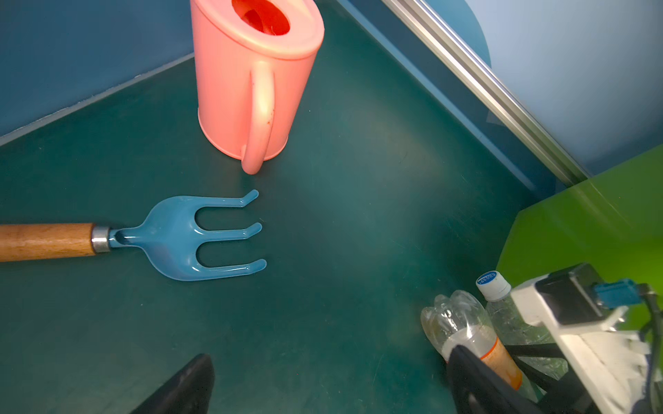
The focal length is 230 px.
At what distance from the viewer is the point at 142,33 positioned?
0.773ft

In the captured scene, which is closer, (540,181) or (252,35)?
(252,35)

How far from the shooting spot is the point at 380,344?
24.0 cm

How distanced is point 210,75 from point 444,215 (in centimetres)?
33.2

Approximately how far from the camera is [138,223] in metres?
0.19

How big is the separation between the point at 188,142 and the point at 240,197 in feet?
0.23

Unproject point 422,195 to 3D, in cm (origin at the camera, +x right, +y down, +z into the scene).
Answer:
(14.2, -4.4, 34.5)

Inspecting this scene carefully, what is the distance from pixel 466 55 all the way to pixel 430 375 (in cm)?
43.6

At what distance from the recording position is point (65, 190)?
0.581 ft

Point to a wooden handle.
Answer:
(48, 242)

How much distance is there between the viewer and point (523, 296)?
0.561ft

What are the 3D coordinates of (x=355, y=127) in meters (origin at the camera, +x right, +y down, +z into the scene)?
(0.041, -0.134, 0.333)

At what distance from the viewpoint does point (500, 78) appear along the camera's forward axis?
0.40 m

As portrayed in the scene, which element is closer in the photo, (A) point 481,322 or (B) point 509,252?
(A) point 481,322

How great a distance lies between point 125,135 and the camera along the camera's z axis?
0.21 metres

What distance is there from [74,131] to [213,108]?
0.11 meters

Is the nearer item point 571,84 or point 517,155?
point 571,84

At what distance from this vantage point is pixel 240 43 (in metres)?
0.15
